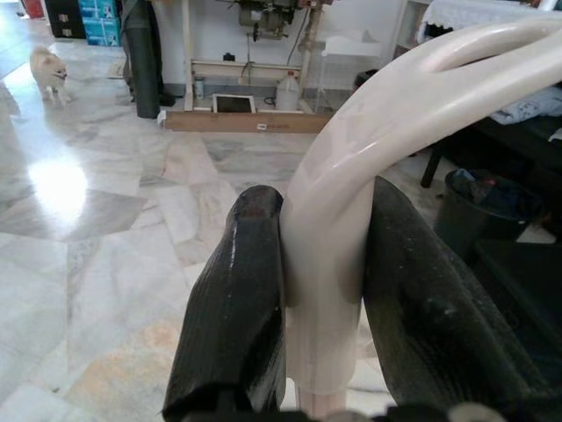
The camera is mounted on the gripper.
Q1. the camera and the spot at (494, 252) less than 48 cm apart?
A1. no

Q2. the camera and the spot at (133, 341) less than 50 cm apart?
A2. no

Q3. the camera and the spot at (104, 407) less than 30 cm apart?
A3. no

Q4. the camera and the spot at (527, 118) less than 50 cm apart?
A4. no

